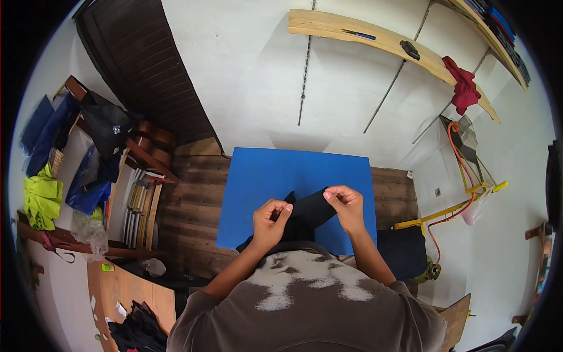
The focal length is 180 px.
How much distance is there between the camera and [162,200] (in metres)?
1.61

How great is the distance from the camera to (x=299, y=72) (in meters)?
0.82

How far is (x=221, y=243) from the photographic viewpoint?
2.318 ft

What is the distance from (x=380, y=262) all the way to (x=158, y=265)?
156.2 cm

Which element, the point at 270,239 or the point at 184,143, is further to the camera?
the point at 184,143

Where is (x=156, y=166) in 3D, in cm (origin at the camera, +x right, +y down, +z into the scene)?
(-113.5, -17.5, 127.7)

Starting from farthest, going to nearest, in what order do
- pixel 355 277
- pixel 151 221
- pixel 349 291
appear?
pixel 151 221
pixel 355 277
pixel 349 291

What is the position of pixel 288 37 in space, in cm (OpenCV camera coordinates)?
(1.3, -67.2, 61.2)

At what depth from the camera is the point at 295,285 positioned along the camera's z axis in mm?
281

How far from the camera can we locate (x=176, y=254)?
1.39 metres

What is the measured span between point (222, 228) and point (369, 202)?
2.214ft

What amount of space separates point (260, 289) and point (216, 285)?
0.19 metres

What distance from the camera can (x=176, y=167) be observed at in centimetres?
169.8

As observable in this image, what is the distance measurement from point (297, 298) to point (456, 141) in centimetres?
128.1

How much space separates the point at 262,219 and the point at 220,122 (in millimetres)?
1126

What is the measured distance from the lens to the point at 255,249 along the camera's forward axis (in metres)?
0.41

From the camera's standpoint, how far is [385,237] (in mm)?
1220

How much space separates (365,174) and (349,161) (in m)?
0.11

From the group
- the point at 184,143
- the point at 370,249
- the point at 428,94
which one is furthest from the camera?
the point at 184,143

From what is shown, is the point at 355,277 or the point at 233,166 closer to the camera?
the point at 355,277

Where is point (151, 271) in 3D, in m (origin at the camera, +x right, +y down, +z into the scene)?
(-1.113, 0.705, 1.055)

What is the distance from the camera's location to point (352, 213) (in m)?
0.41

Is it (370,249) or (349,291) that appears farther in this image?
(370,249)
